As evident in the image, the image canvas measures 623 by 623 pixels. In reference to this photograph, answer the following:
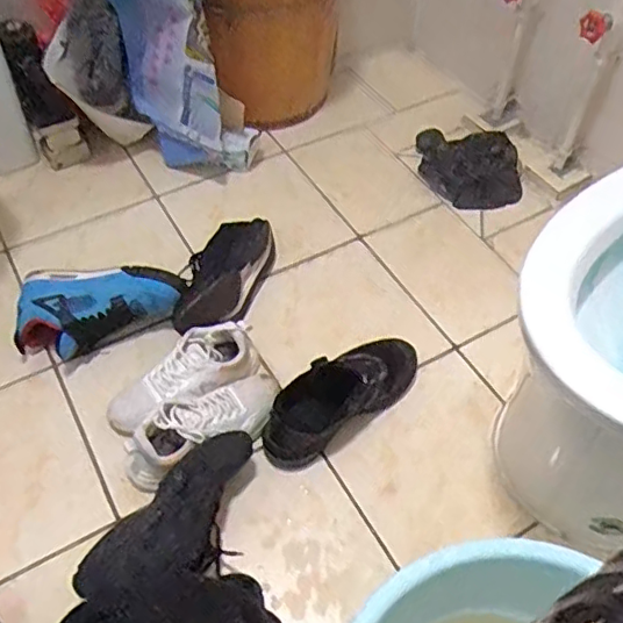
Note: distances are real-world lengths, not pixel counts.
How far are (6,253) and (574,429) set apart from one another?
1082 mm

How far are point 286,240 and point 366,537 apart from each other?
0.58m

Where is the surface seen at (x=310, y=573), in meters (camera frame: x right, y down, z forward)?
(-0.001, 0.363, 0.892)

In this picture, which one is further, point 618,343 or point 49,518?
point 49,518

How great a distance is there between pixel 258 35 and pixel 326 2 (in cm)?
20.2

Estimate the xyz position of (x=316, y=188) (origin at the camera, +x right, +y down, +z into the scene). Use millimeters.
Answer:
(11, -257, 1350)

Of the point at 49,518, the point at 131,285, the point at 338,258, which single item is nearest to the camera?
the point at 49,518

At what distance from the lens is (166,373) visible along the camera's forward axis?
3.326ft

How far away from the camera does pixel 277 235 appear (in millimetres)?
1248

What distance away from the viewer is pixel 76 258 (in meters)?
1.27

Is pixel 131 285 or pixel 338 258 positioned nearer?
pixel 131 285

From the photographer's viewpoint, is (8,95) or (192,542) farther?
(8,95)

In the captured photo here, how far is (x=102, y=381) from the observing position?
1.07 metres

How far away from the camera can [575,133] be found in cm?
127.7

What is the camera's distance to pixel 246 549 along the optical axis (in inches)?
35.78

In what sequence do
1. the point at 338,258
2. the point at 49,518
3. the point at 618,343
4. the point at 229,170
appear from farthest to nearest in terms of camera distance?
1. the point at 229,170
2. the point at 338,258
3. the point at 49,518
4. the point at 618,343

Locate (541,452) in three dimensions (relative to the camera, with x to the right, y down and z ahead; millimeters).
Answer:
(326, 201, 916)

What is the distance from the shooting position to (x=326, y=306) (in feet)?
3.84

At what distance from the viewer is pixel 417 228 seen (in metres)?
1.27

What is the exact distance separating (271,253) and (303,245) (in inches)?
2.90

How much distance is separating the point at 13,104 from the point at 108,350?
555 mm

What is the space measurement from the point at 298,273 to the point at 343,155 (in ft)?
1.16

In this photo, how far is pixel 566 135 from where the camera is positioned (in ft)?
4.22
